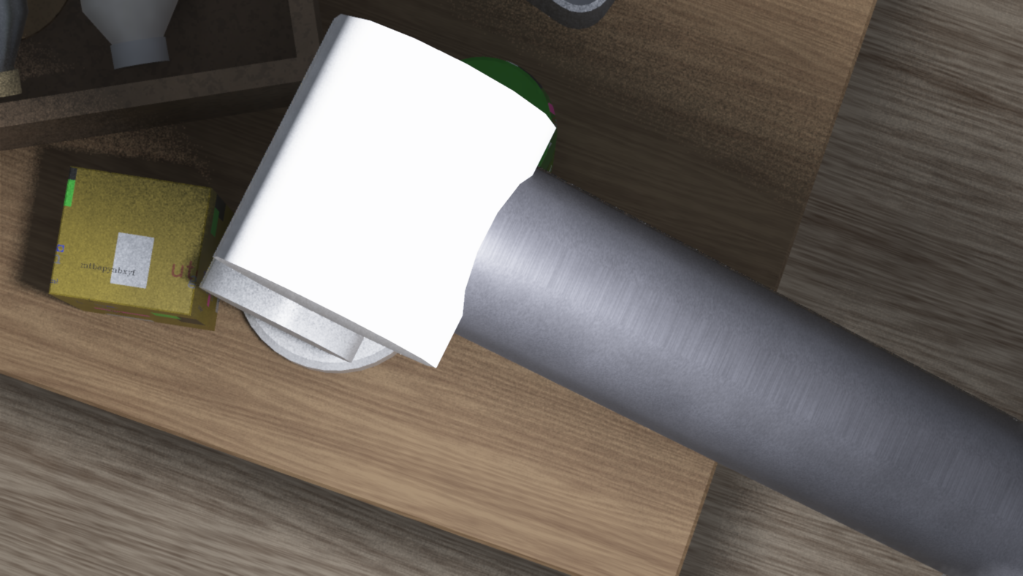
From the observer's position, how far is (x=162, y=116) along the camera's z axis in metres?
1.445

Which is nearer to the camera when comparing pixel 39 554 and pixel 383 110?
pixel 383 110

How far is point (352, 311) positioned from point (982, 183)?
135.7 cm

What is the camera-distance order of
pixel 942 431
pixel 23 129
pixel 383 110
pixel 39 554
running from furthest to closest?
pixel 39 554 > pixel 23 129 > pixel 942 431 > pixel 383 110

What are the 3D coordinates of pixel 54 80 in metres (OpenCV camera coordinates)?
(-0.254, -0.115, 1.475)

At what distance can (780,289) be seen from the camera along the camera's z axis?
2.122m

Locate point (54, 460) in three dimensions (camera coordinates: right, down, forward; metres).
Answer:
(-0.363, 0.137, 2.109)

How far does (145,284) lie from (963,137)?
96.1 centimetres

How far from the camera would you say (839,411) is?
3.033 ft

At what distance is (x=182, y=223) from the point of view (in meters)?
1.356

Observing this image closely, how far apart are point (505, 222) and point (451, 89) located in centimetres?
5.0

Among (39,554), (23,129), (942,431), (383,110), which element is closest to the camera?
(383,110)

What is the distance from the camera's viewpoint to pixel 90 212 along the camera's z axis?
4.451 ft

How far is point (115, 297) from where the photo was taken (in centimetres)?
135.3

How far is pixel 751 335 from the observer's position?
91.0 centimetres

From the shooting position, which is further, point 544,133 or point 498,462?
point 498,462

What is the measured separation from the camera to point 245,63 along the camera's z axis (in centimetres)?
147.6

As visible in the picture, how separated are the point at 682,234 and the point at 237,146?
0.252m

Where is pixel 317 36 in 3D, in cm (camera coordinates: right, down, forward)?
(-10.3, -13.3, 140.5)

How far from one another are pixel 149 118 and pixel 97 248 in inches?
4.58

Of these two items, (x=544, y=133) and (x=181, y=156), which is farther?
(x=181, y=156)

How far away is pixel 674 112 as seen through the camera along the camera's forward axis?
4.847ft

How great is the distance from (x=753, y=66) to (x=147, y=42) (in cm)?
33.5
